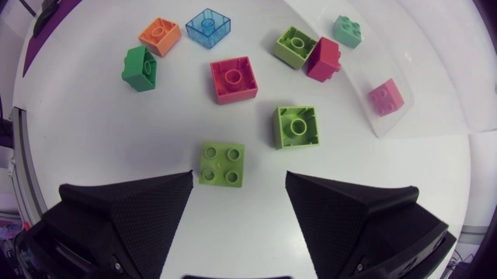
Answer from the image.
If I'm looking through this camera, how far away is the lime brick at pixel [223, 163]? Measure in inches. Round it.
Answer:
5
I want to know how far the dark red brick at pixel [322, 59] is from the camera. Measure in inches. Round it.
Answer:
5
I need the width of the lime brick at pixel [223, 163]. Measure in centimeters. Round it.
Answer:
3
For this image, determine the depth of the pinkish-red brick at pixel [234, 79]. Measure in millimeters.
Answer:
142
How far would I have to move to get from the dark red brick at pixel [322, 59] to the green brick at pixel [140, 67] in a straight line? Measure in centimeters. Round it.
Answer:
15
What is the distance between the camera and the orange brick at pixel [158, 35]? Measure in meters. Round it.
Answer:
0.14
